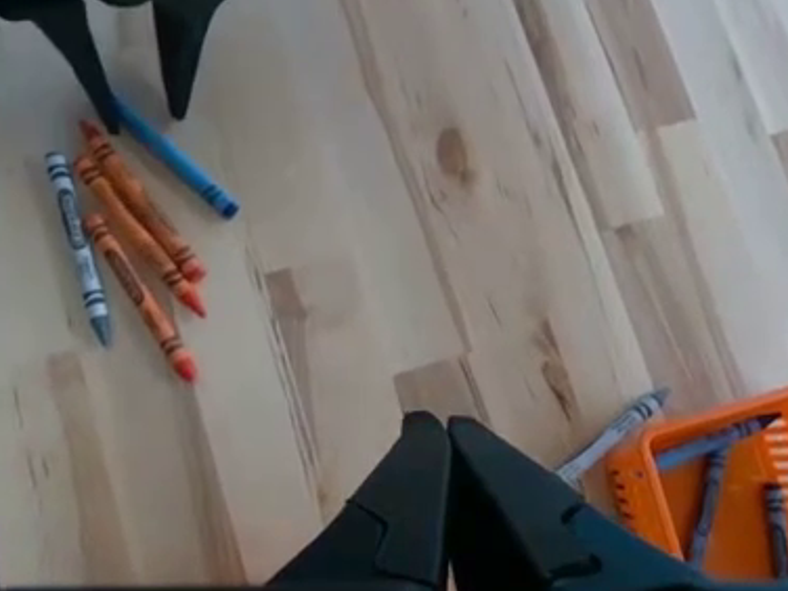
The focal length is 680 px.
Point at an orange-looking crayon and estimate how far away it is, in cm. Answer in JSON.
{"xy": [93, 223], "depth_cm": 30.3}
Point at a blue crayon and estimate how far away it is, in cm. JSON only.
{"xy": [154, 141], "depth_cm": 31.9}
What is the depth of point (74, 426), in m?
0.292
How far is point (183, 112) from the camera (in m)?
0.322
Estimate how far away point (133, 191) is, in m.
0.310
